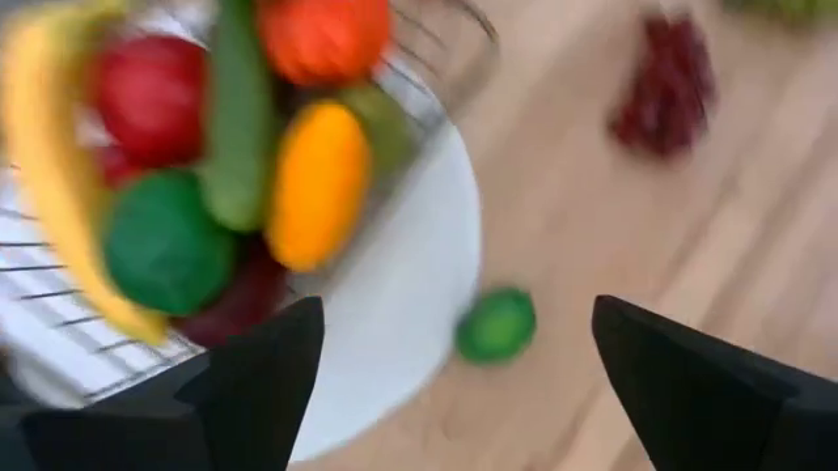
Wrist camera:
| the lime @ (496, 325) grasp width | 2 inches |
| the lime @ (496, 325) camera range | 12 inches |
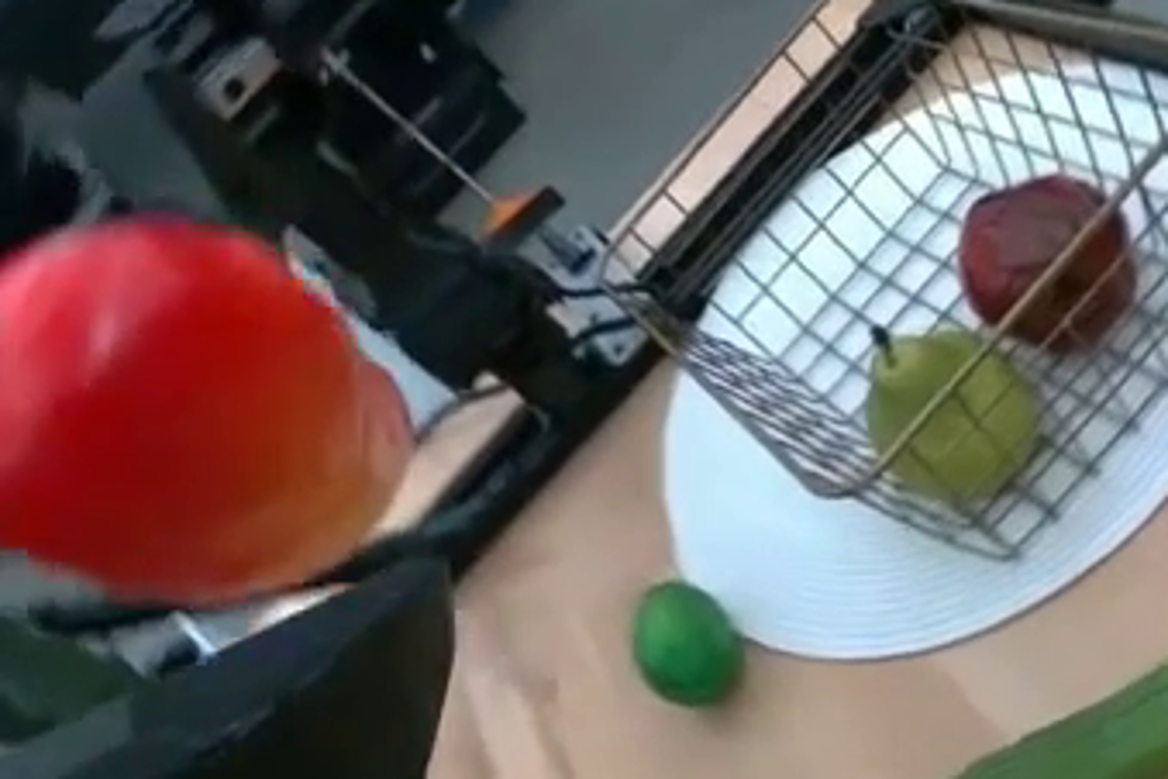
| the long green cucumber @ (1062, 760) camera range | 15 inches |
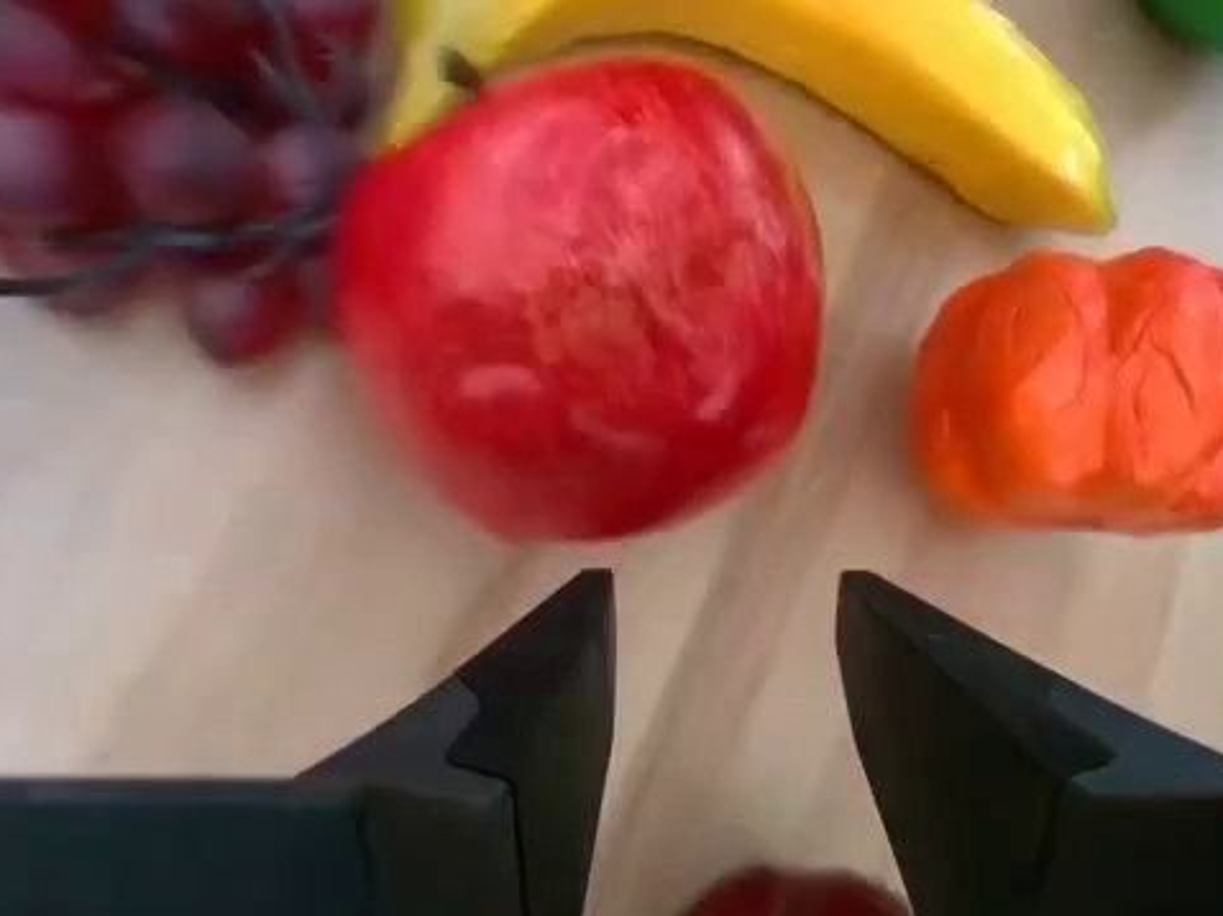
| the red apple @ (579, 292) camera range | 4 inches |
